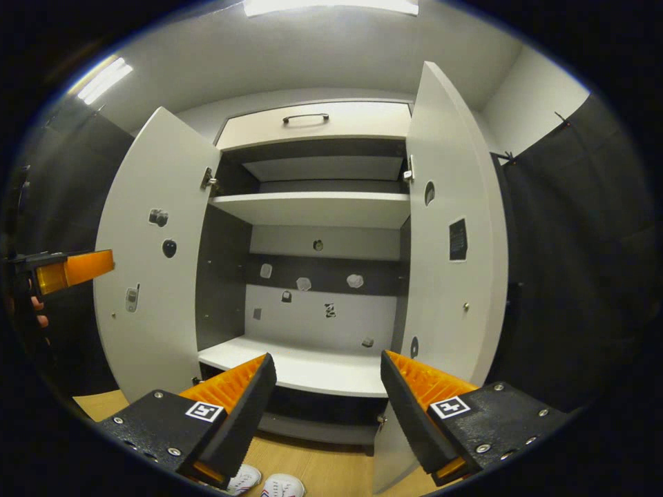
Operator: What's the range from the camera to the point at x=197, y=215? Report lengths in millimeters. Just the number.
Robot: 376
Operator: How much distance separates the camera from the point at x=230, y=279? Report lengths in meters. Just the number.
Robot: 0.498
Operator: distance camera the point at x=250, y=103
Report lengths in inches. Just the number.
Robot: 62.3
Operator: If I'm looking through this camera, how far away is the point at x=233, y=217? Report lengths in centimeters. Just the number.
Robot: 50.2
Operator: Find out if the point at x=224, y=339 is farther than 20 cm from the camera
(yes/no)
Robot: yes
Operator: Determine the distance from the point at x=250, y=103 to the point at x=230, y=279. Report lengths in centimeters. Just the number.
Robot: 206.4
